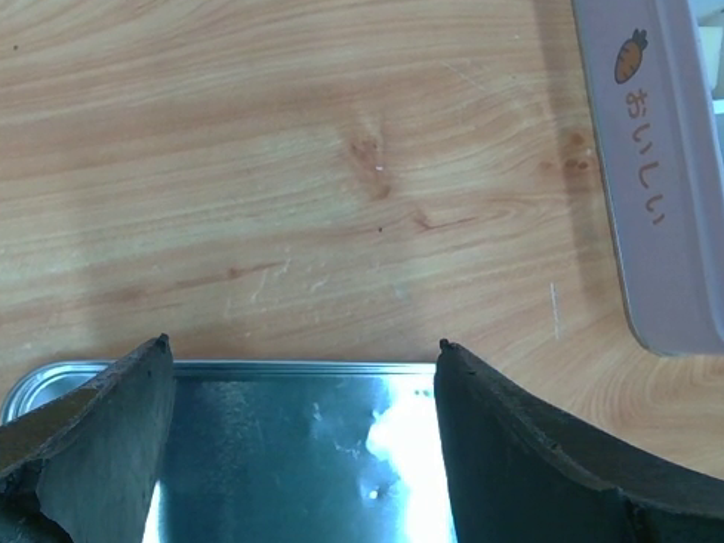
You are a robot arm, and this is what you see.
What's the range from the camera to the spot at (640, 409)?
Looks like 27.1 centimetres.

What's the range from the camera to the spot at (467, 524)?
Looks like 12.0 centimetres.

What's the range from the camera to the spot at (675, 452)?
Looks like 27.4 centimetres.

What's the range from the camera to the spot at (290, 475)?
Looks like 22.9 centimetres.

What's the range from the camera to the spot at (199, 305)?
Looks like 22.8 centimetres.

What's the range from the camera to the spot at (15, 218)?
Looks like 21.4 centimetres.

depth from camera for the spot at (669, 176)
The depth is 24.2 centimetres.

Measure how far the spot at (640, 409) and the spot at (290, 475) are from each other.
Just about 14.7 centimetres.

